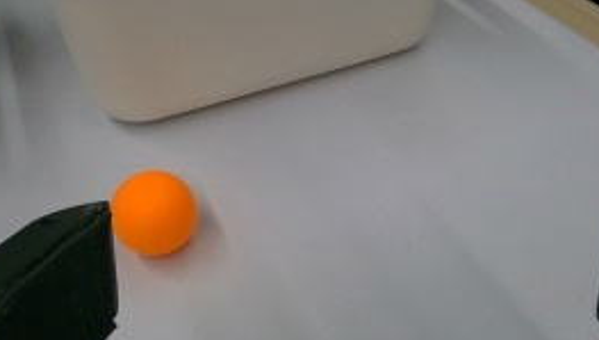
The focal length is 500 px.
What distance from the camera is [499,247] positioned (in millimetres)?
243

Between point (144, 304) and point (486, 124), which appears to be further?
point (486, 124)

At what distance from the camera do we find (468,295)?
224mm

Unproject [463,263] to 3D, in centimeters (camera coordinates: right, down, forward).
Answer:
(7.9, 4.5, 23.6)

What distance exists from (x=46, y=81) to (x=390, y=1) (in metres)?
0.235

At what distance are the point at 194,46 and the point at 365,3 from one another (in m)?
0.111

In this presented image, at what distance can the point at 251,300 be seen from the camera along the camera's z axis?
0.736ft

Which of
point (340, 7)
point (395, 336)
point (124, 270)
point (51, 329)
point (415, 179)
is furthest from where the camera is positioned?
point (340, 7)

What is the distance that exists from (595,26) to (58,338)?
1.438 feet

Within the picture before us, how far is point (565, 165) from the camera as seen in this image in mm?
282

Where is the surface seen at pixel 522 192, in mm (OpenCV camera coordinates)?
(122, 13, 268)

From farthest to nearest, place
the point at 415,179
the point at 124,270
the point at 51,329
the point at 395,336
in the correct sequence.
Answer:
the point at 415,179
the point at 124,270
the point at 395,336
the point at 51,329

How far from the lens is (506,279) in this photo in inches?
9.05

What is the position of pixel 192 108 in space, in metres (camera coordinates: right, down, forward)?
(-0.065, -0.037, 0.304)

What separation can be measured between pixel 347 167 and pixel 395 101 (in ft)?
0.225

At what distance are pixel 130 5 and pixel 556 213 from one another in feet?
0.792

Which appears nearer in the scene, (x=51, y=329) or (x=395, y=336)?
(x=51, y=329)

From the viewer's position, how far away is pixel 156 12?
25.2 cm

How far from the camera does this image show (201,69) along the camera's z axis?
0.942 ft

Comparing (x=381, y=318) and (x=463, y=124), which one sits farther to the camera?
(x=463, y=124)

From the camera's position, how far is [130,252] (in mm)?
243

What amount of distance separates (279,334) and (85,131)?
179 mm

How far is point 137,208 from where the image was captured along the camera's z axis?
216mm
